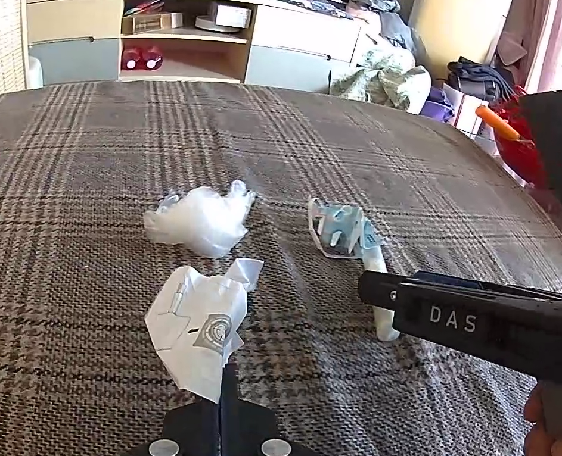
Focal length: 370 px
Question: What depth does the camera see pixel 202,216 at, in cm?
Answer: 18.8 centimeters.

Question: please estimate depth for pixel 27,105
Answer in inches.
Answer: 12.7 inches.

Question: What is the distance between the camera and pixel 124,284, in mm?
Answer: 178 millimeters.

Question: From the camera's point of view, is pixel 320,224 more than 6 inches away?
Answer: Yes.

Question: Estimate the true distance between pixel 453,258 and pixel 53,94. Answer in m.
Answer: 0.446 meters.

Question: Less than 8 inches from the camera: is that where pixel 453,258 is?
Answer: No.

